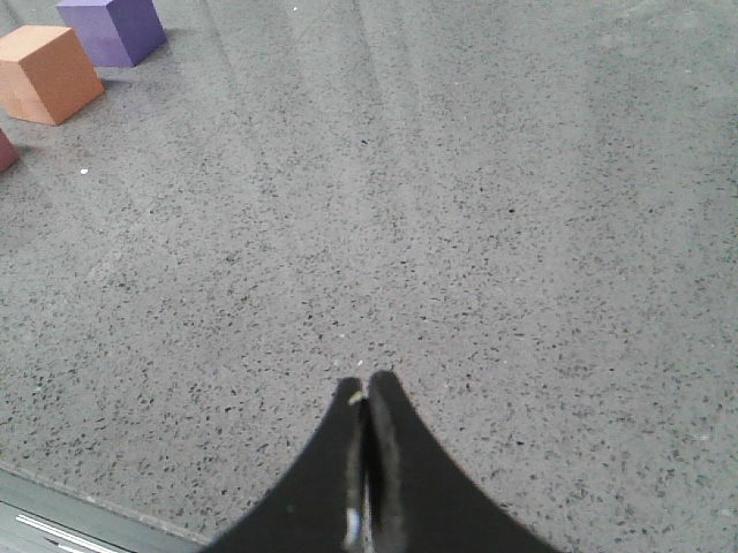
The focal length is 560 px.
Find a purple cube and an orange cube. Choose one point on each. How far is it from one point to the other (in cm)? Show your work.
Purple cube: pixel (119, 31), depth ~ 53.7 cm
Orange cube: pixel (50, 81), depth ~ 47.3 cm
Gap across the image ~ 7.3 cm
Depth gap = 53.7 - 47.3 = 6.4 cm
Distance = sqrt(gap across the image**2 + depth gap**2) = sqrt(7.3**2 + 6.4**2) = 9.7 cm
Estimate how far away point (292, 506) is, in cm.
7.0
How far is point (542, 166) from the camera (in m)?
0.334
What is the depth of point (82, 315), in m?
0.316
